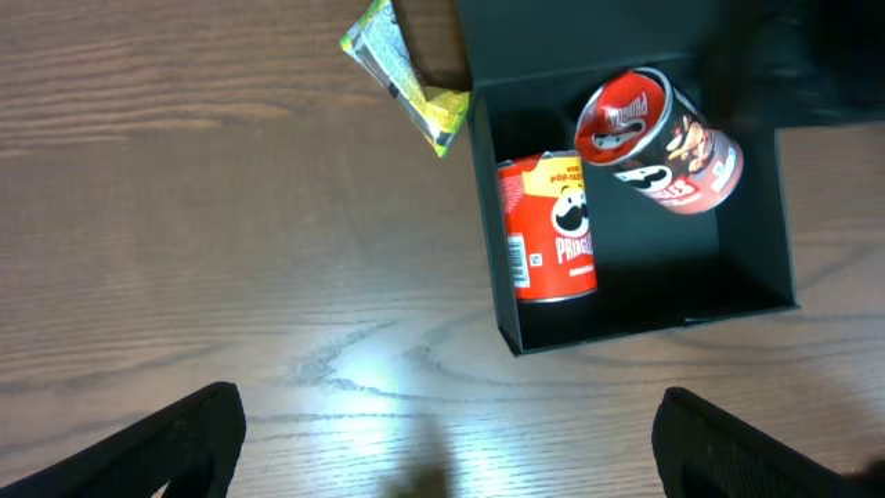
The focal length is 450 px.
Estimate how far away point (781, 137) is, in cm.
37.8
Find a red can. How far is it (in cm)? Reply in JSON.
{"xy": [542, 179], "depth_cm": 30.5}
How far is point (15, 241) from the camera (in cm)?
37.0
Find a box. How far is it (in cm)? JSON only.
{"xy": [693, 270], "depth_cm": 38.0}
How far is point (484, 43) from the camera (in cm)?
31.0
